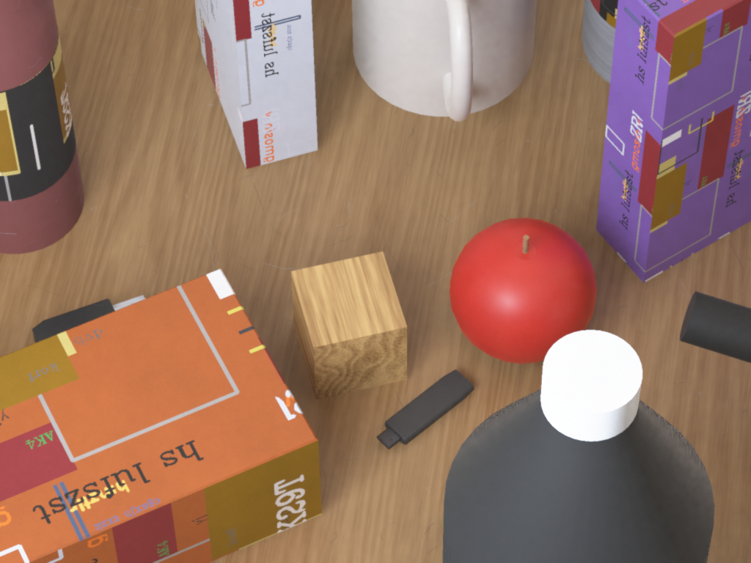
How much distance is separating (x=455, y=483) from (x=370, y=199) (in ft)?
1.246

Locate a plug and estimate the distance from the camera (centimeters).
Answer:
(425, 409), 117.9 centimeters

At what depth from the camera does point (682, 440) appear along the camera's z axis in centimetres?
88.8

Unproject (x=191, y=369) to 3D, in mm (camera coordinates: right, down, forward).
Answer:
(-76, 36, 1125)

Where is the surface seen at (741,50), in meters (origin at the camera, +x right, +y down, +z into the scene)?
(0.150, -0.095, 1.122)

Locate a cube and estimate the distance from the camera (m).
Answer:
(350,325), 1.161 m

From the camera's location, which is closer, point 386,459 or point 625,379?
point 625,379

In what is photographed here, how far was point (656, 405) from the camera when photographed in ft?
3.888

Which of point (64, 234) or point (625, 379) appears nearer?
point (625, 379)

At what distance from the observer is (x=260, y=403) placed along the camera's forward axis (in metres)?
1.115

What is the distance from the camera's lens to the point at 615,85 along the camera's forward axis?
114.9cm

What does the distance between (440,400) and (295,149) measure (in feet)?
0.499

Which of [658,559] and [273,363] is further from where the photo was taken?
[273,363]

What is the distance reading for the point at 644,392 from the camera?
46.82 inches

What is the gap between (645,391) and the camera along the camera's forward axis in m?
1.190

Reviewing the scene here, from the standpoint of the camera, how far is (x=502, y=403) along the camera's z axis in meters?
1.187

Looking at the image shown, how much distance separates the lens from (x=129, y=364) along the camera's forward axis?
1127 mm

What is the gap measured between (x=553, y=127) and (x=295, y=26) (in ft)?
0.491

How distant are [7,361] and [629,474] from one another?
14.47 inches
